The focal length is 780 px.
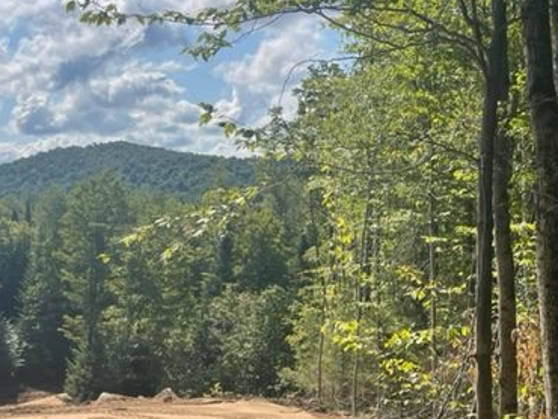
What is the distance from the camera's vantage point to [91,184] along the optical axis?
5335 centimetres

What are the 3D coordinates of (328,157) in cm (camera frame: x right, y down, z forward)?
(36, -38, 569)

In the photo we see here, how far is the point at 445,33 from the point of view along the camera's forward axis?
231 inches

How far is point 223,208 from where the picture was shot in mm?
5260

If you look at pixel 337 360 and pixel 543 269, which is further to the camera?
pixel 337 360

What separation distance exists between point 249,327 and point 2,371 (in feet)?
85.0

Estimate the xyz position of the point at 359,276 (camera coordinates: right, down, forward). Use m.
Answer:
(2.12, 1.75, 20.66)

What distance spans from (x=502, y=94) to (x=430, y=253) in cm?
1044

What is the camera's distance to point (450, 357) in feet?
32.2

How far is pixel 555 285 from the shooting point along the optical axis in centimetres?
584

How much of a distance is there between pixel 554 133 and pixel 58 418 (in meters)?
19.2

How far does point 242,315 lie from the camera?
137ft

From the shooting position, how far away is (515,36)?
10.8m

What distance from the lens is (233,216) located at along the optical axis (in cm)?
524

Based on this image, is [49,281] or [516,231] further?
[49,281]

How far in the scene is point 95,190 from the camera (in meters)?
52.4

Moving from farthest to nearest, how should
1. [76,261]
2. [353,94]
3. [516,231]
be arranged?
1. [76,261]
2. [353,94]
3. [516,231]

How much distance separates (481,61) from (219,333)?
38715 millimetres

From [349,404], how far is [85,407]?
28.1 feet

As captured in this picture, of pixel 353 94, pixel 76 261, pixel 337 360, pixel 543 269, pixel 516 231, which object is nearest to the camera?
pixel 543 269

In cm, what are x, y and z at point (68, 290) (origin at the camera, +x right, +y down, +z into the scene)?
(-1535, 586, 5733)

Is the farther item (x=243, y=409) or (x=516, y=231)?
(x=243, y=409)

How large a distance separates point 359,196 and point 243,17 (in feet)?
58.0
